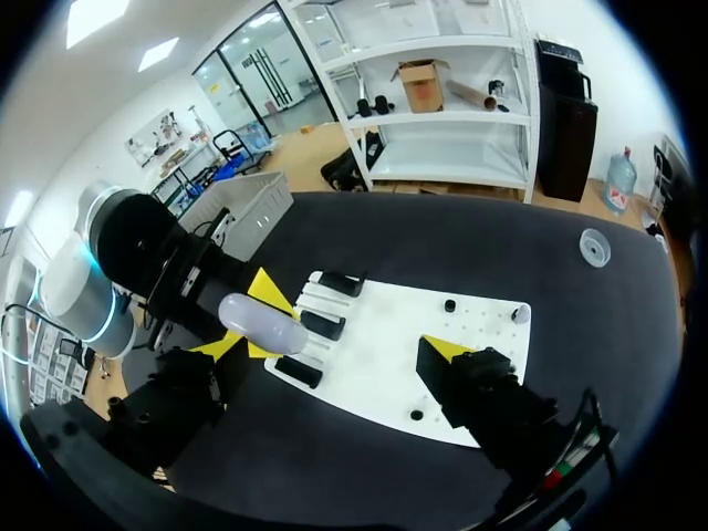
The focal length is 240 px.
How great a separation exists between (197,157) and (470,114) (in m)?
4.256

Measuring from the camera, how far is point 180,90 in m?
2.804

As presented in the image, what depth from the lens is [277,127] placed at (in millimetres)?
3687

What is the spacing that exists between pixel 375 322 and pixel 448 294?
91 mm

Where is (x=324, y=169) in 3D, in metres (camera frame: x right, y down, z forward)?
(-0.139, -0.778, 1.959)

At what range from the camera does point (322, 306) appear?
0.991 ft

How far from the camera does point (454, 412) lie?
6.5 centimetres

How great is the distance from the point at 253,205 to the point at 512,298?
441 millimetres

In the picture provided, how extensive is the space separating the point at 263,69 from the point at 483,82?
3.393m

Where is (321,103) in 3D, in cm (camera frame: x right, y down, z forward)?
(-30.4, -245.8, 312.5)

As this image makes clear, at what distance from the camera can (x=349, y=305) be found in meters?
0.289

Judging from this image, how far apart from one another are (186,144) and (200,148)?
0.381m

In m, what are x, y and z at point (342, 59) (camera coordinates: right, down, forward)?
(0.010, -1.080, 0.928)

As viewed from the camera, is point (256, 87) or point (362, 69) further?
point (256, 87)

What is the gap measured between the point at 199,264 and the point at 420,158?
1.668m

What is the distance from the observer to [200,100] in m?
3.230

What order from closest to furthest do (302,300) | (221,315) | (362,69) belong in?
(221,315) → (302,300) → (362,69)

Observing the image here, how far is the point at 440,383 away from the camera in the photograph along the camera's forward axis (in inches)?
3.20

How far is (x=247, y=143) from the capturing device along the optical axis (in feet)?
9.779

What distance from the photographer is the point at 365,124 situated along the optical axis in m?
1.244

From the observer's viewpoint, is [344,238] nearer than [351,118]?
Yes

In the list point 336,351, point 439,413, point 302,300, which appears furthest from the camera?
point 302,300

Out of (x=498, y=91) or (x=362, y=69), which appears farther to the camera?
(x=362, y=69)
